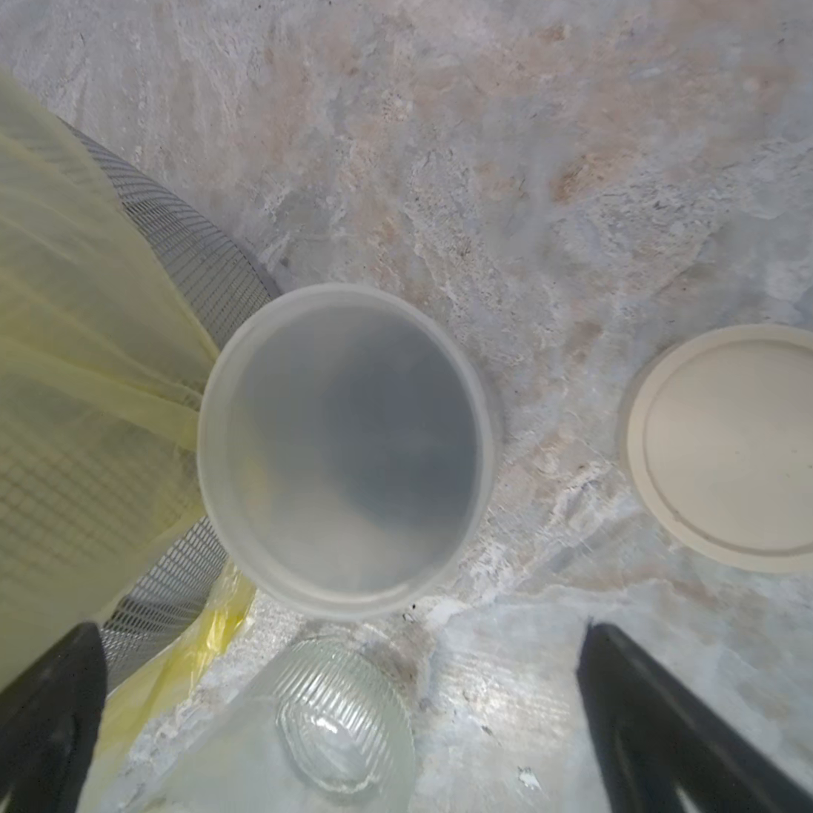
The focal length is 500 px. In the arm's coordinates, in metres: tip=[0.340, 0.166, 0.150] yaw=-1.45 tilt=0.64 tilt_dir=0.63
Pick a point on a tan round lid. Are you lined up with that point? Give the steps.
Tan round lid: pixel (763, 425)
Spot straight below the gripper: (406, 590)
Offset right in the image: about 0.109 m
Offset up in the image: about 0.040 m
Image right, in the arm's axes = (cos(yaw), sin(yaw)) = (cos(-1.45), sin(-1.45)) = (0.121, -0.993)
Image up, in the arm's axes = (-sin(yaw), cos(yaw)) = (0.993, 0.121)
Move = offset right * image right + offset up * image up = 0.109 * (0.121, -0.993) + 0.040 * (0.993, 0.121) = (0.053, -0.103) m
Goal = tip + move = (0.340, 0.166) + (0.053, -0.103) = (0.393, 0.063) m
Length of the move = sqrt(0.053^2 + (-0.103)^2) = 0.116 m
Lined up (within 0.02 m)? 0.116 >= 0.02, so no
